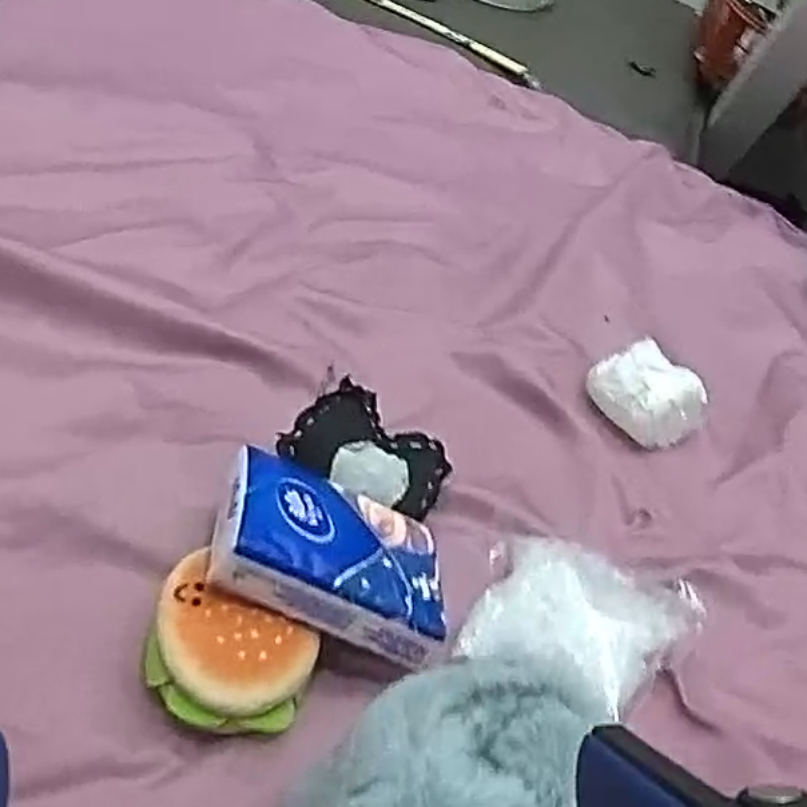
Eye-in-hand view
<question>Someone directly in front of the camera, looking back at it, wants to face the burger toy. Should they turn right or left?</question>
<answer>Right</answer>
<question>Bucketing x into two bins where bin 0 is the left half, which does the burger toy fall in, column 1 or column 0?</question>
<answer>Column 0</answer>
